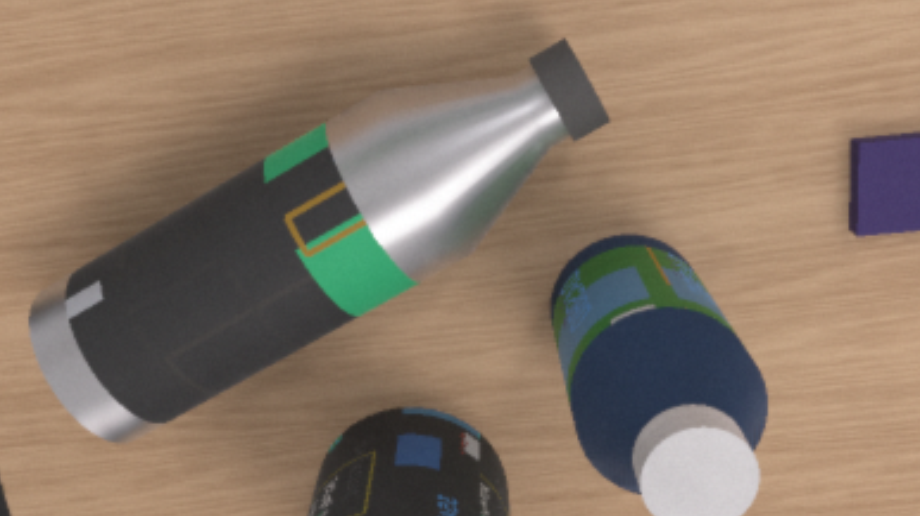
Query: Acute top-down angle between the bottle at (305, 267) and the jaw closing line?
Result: around 32 degrees
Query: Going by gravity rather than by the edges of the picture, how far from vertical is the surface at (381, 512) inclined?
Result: around 0 degrees
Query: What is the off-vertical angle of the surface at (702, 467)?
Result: around 90 degrees
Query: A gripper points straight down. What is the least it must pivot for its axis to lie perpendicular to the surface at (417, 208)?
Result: around 5 degrees
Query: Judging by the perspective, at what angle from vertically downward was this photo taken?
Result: around 17 degrees
